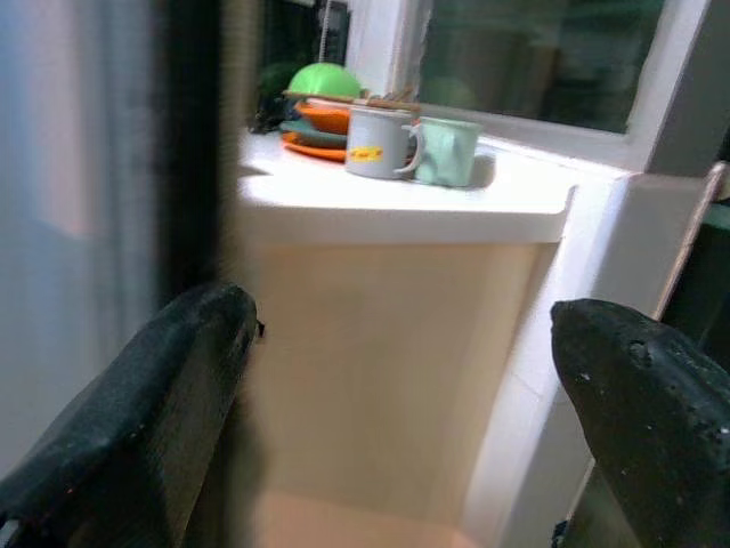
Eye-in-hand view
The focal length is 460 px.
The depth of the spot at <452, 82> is 94.1cm.
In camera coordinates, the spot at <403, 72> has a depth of 93.0cm.
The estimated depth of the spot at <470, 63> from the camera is 91.4cm.
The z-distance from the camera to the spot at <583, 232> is 53.3cm.
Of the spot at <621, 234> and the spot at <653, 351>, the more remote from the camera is the spot at <621, 234>.
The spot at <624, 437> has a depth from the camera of 7.7cm.
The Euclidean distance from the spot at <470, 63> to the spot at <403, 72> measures 13.4cm.
